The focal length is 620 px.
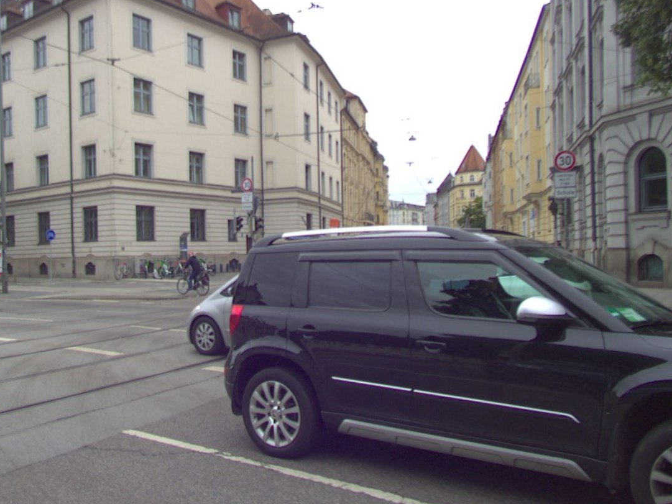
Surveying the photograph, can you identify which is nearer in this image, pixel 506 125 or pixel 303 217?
pixel 303 217

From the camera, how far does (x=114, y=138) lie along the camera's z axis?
123ft

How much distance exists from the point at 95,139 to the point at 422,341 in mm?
38637

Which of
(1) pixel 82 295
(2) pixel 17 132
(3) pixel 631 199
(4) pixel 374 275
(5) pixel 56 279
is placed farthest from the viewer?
(2) pixel 17 132

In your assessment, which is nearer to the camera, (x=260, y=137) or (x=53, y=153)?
(x=53, y=153)

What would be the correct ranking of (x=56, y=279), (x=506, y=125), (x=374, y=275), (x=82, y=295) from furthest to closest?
(x=506, y=125) > (x=56, y=279) > (x=82, y=295) > (x=374, y=275)

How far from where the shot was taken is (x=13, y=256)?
4360cm

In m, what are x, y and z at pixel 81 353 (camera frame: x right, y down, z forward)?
(-4.33, 1.68, 10.02)

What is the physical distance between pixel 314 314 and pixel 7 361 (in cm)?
713

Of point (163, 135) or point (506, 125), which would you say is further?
point (506, 125)

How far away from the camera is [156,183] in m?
40.5

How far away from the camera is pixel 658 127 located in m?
23.0

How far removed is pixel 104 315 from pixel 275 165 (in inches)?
1265

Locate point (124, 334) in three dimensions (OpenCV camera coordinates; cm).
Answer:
(-457, 173, 1288)

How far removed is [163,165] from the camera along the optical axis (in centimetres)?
4117

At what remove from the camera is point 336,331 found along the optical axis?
14.1 ft

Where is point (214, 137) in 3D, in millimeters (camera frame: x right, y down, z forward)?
(-9077, -8314, 45560)

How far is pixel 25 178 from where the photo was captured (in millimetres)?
42644

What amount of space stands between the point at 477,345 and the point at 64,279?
40.8 meters

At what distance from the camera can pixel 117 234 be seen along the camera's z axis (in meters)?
37.5

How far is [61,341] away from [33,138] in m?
35.6

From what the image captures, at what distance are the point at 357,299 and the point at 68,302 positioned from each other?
24.4m

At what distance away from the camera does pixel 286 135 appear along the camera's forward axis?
49417mm
